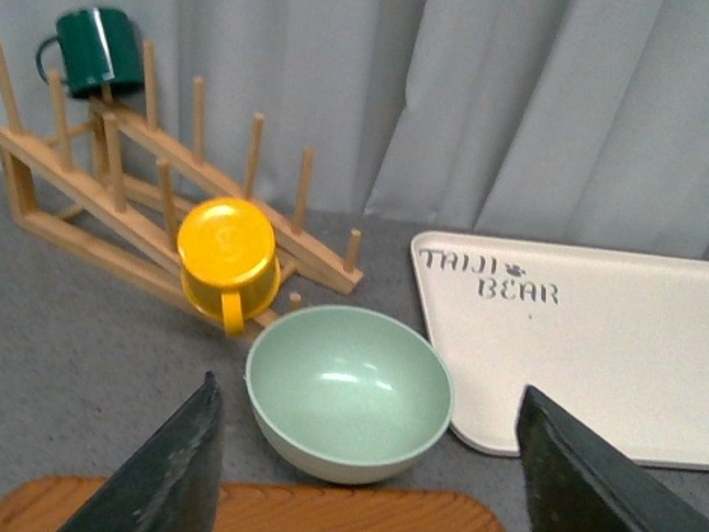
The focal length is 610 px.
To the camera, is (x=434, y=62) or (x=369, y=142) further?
(x=369, y=142)

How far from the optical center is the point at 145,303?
1.643 ft

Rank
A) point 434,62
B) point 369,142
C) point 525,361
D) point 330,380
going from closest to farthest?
point 330,380, point 525,361, point 434,62, point 369,142

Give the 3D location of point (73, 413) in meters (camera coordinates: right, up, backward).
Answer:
(-0.193, -0.101, -0.395)

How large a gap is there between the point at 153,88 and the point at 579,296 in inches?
18.28

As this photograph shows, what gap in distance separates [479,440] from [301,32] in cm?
38.5

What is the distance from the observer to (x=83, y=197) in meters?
0.49

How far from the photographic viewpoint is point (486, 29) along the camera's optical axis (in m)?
0.56

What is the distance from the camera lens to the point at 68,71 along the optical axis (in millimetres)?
544

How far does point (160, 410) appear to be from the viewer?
411mm

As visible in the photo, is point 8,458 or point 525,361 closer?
point 8,458

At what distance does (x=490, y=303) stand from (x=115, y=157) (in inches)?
14.12

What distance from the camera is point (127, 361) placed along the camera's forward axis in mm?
441

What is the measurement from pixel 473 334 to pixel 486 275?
0.10 metres

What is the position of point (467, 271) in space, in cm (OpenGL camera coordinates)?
(11.4, -0.6, -62.4)

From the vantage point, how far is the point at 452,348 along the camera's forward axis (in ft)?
1.70

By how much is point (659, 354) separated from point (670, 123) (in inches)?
9.11

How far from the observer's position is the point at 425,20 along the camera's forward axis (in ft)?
1.77

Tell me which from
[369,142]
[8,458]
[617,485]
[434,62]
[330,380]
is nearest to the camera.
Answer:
[617,485]

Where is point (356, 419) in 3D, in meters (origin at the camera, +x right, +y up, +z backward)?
(0.001, -0.110, -0.427)

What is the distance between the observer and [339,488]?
0.38 meters

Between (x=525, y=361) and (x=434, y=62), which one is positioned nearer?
(x=525, y=361)

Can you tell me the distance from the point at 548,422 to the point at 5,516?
1.123 ft
